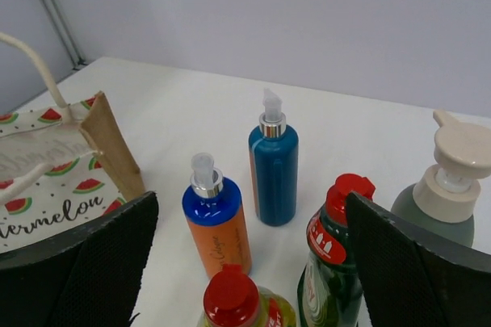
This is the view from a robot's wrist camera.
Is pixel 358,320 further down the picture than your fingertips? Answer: yes
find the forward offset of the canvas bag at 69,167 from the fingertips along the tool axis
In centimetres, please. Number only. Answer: 11.0
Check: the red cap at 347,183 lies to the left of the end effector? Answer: no
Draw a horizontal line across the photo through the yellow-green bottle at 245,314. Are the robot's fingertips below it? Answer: no
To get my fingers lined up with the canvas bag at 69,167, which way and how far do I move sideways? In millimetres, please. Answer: left 184
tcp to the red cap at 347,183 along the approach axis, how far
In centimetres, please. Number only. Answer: 3.6
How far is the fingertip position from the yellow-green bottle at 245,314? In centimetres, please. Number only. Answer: 6.3
